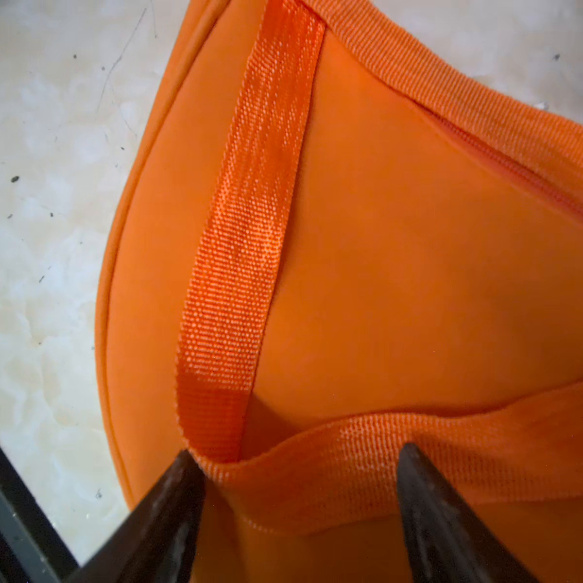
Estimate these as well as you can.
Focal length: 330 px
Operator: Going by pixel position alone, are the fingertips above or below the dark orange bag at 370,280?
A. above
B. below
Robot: B
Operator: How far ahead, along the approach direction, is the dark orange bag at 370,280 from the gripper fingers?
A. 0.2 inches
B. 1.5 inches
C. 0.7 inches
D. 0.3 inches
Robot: B
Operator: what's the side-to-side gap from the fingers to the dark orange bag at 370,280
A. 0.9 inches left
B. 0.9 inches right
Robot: B
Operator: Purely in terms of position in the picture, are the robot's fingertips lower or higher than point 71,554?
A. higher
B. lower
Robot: A
